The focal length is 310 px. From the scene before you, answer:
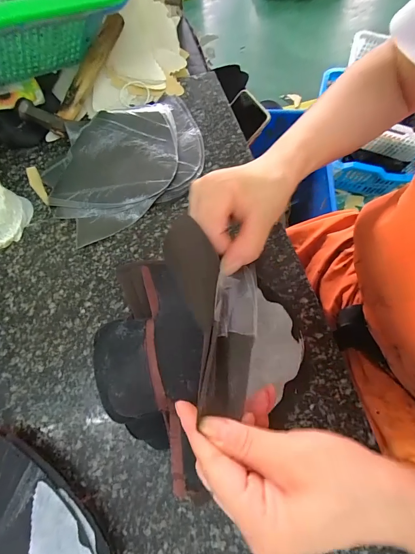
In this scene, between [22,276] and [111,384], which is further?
[22,276]

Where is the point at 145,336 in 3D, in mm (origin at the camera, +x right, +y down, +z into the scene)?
(-57, 52, 270)

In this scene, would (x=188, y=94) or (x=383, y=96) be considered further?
(x=188, y=94)

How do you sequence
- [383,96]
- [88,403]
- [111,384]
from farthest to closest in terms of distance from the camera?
[383,96], [88,403], [111,384]

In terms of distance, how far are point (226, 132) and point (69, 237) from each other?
25.2 centimetres

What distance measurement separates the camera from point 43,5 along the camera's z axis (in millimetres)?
294

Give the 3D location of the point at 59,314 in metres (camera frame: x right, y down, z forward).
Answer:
(-0.163, 0.041, 0.322)

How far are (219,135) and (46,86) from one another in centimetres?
26.9

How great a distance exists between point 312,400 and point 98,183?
1.091ft

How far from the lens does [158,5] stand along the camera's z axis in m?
0.457

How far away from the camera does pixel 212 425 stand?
19.2 centimetres

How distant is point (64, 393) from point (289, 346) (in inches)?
8.67

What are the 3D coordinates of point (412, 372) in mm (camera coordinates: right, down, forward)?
(155, 72, 252)

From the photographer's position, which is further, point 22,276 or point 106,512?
point 22,276

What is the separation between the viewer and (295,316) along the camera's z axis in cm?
33.2

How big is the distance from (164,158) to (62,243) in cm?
16.3

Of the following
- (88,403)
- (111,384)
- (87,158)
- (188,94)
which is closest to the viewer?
(111,384)

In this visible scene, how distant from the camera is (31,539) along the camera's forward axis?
0.235 metres

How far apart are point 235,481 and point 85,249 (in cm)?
27.8

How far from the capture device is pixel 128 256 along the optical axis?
0.348 meters

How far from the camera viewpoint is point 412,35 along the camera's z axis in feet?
0.786

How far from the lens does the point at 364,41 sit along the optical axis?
123.4 centimetres

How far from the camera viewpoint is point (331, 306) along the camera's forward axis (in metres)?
0.386
